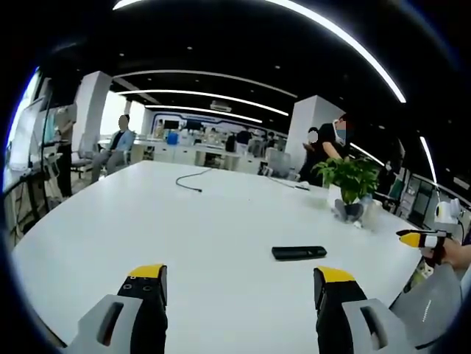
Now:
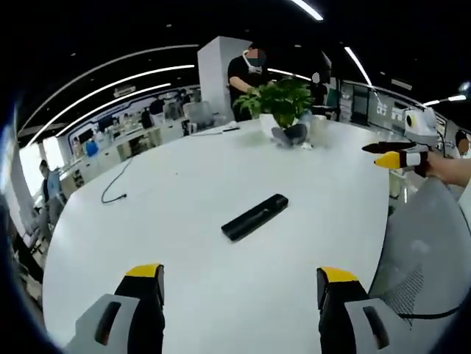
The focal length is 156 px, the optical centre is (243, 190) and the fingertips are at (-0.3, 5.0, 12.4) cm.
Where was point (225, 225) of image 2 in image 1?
[276, 247]
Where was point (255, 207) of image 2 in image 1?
[302, 246]
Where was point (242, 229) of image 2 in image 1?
[287, 256]
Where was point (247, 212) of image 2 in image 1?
[295, 247]
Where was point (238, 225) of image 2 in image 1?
[285, 251]
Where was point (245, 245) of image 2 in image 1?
[285, 268]
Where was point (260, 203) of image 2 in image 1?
[306, 246]
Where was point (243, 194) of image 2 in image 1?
[295, 236]
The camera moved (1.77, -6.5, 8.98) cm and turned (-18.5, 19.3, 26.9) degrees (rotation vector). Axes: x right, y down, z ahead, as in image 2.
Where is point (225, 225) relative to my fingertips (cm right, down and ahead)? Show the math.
In image 1: (276, 247)
Lens distortion: too large to triangulate
Depth by eye ≈ 28.2 cm
Right of the camera ≈ -3.3 cm
Down from the camera ≈ 6.5 cm
Offset = (right, down, depth) - fingertips = (-3.3, 6.5, 28.2) - (-0.3, 5.0, 12.4) = (-3.0, 1.5, 15.8) cm
Would the fingertips close on that exact spot? no
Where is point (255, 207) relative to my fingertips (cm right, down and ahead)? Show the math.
In image 1: (302, 246)
Lens distortion: too large to triangulate
Depth by eye ≈ 31.9 cm
Right of the camera = (x - centre x) · depth / focal length = (255 - 243) · 31.9 / 156 = 2.5 cm
Down from the camera = (y - centre y) · depth / focal length = (207 - 190) · 31.9 / 156 = 3.5 cm
Offset = (right, down, depth) - fingertips = (2.5, 3.5, 31.9) - (-0.3, 5.0, 12.4) = (2.8, -1.5, 19.5) cm
Would the fingertips close on that exact spot? no
